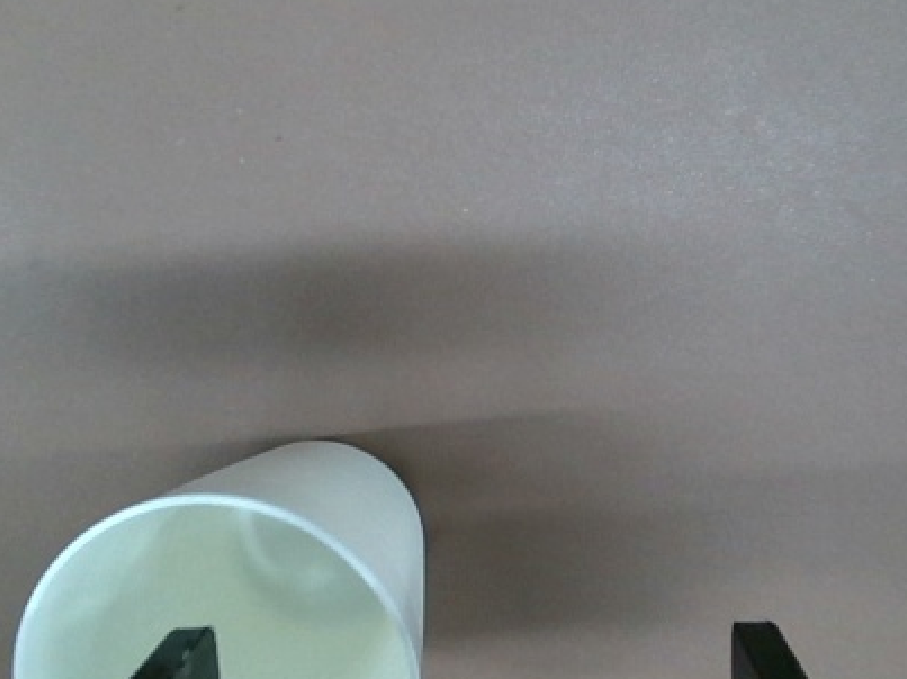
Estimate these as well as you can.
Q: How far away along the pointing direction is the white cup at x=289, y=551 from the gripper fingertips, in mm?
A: 74
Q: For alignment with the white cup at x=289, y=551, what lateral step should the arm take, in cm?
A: left: 6
